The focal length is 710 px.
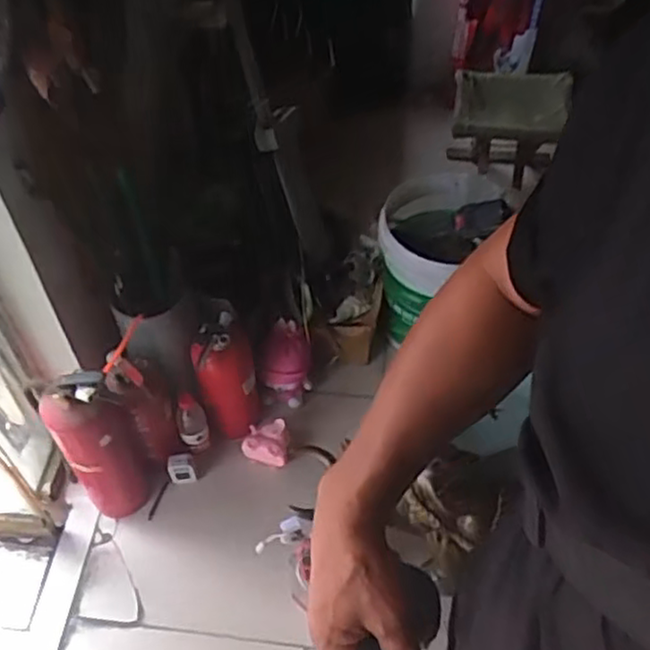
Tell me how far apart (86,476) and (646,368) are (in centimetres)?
124.0

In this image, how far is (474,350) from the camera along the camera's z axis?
507 millimetres

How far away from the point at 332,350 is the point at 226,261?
378mm

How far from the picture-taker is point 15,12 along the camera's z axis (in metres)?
0.831

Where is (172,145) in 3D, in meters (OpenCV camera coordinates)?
(-0.295, -0.341, 1.360)

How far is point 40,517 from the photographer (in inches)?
55.11

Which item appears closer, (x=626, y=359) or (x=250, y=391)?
(x=626, y=359)

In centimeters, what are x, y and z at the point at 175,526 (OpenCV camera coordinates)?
(-32.2, 43.5, 147.9)

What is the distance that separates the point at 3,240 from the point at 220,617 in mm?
822

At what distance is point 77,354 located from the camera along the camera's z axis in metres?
1.318

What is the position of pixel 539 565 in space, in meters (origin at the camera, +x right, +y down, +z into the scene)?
(0.097, 0.110, 0.321)

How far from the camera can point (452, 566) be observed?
128.7 cm

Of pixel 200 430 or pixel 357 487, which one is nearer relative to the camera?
pixel 357 487

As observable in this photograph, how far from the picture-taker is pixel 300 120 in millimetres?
1620

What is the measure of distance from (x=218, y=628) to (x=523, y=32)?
70.95 inches

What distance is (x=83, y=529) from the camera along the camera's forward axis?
1464 mm

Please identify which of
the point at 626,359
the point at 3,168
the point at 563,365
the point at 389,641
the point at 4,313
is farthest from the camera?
the point at 4,313

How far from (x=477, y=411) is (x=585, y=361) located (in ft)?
0.787

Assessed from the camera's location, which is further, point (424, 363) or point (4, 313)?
point (4, 313)

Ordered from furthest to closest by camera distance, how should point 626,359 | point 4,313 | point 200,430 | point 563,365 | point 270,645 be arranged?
point 200,430, point 270,645, point 4,313, point 563,365, point 626,359

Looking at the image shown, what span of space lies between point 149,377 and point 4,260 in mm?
371

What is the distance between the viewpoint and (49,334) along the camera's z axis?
1.266 metres

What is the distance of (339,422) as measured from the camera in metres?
1.556
